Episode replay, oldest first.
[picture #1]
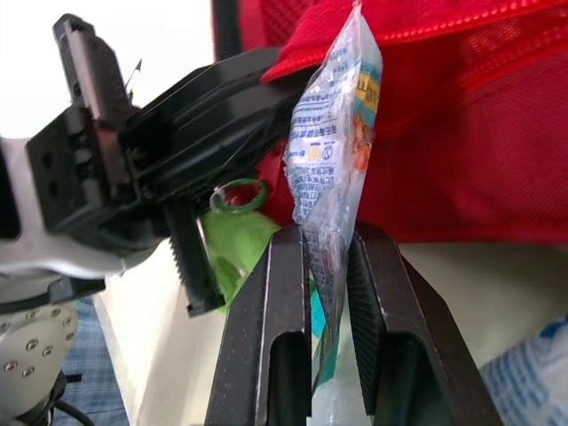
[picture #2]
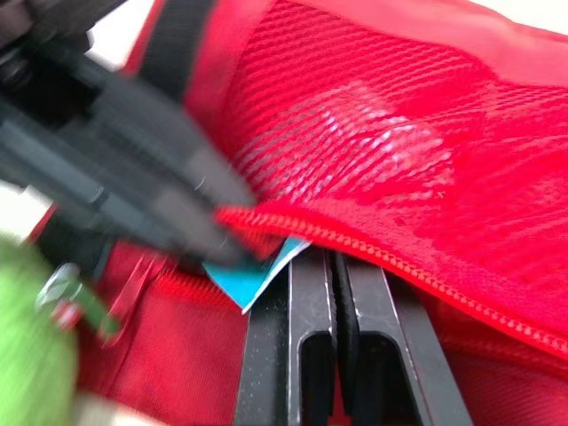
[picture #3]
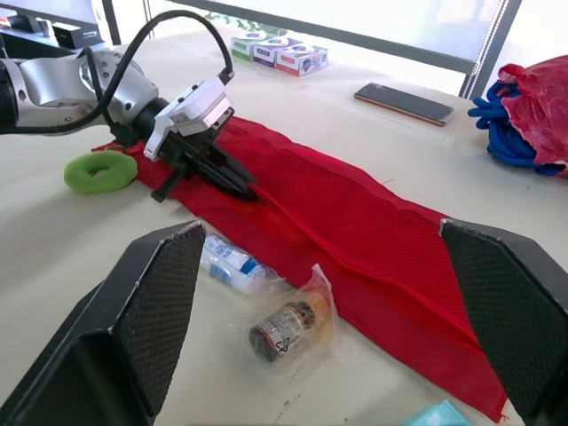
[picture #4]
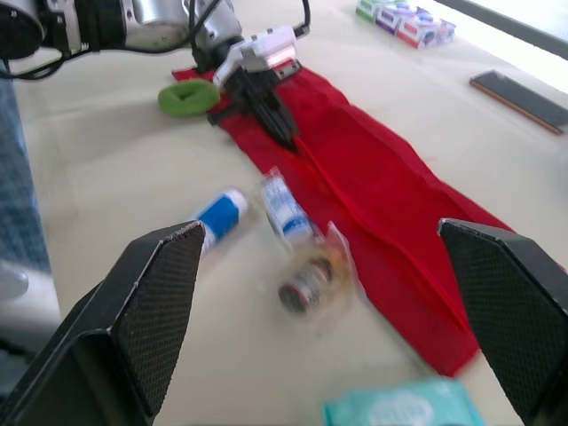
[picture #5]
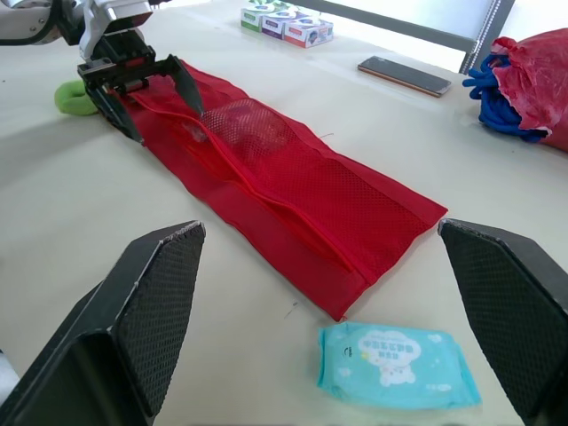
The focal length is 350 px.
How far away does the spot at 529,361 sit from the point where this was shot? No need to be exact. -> I'd estimate 65mm.
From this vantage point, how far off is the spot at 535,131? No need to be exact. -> Close to 462mm.
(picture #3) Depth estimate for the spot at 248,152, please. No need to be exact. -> It's 416mm away.
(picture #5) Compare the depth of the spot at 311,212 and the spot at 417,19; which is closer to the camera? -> The spot at 311,212, it seems.
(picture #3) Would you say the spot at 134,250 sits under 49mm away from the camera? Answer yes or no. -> No.
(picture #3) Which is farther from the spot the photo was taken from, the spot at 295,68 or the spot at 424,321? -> The farther one is the spot at 295,68.
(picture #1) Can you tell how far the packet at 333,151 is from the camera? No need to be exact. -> It's roughly 81mm from the lens.
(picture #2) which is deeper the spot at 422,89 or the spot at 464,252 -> Looks like the spot at 422,89.
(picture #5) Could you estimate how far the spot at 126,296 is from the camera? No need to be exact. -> The camera is 61mm from the spot at 126,296.
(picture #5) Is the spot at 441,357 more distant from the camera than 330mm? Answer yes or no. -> No.
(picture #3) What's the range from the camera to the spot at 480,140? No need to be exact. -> Its depth is about 499mm.
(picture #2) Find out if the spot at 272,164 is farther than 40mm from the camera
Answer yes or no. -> Yes.
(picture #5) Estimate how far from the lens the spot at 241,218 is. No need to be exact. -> That's 317mm.
